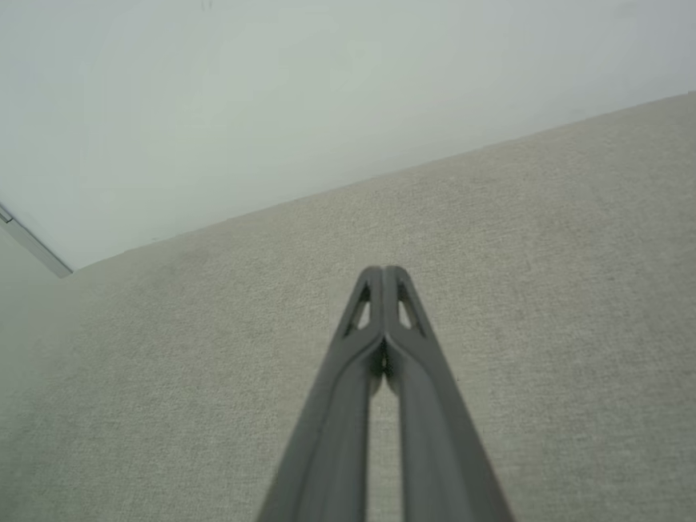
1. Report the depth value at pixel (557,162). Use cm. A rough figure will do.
35
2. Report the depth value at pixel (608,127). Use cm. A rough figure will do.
38
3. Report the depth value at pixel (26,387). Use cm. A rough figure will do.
42
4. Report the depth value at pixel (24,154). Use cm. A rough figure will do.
77
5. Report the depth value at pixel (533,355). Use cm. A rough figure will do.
22
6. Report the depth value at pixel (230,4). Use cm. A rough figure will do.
55
